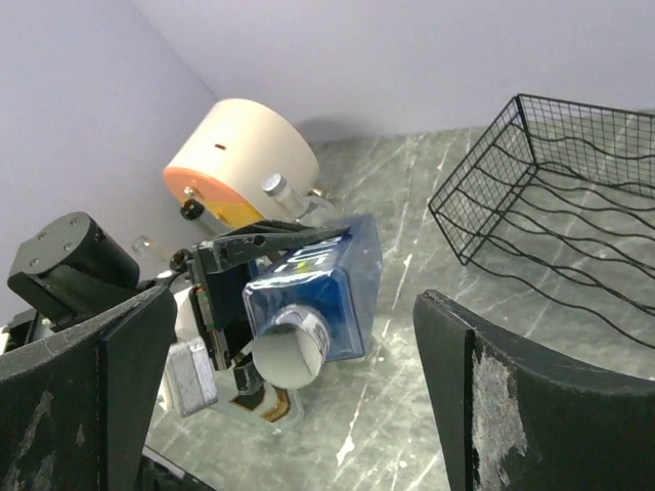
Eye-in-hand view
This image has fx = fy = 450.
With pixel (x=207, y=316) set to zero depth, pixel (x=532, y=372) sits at -0.218 meters.
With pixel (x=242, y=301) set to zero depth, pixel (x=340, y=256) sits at -0.052 meters.
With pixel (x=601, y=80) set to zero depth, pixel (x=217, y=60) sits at 0.278 meters.
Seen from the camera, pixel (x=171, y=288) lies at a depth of 0.328 meters.
